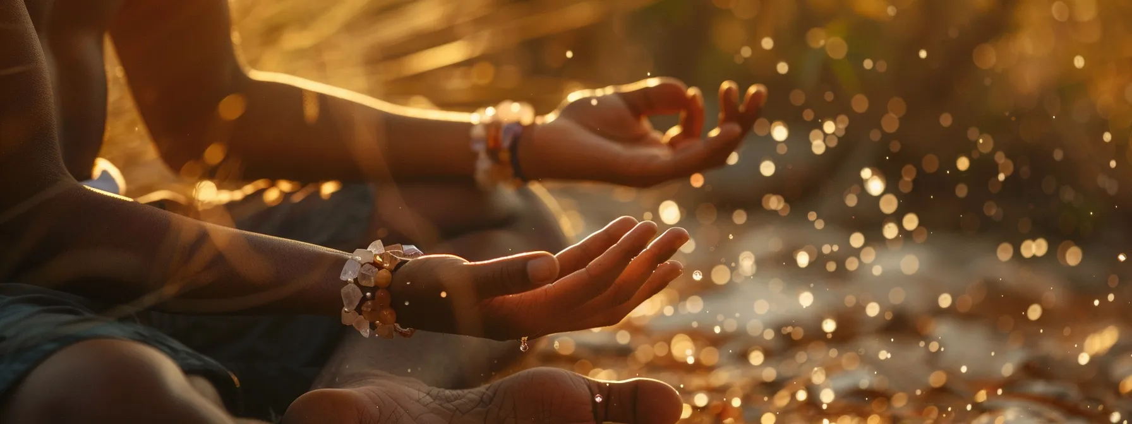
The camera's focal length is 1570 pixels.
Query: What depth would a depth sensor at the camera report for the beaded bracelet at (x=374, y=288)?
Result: 40.5 inches, roughly.
